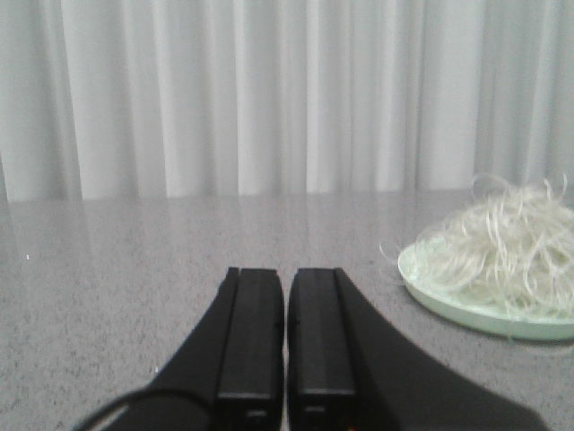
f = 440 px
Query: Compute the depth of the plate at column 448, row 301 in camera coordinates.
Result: around 34.7 centimeters
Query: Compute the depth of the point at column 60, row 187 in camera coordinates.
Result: around 82.1 centimeters
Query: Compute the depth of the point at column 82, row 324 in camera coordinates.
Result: around 36.7 centimeters
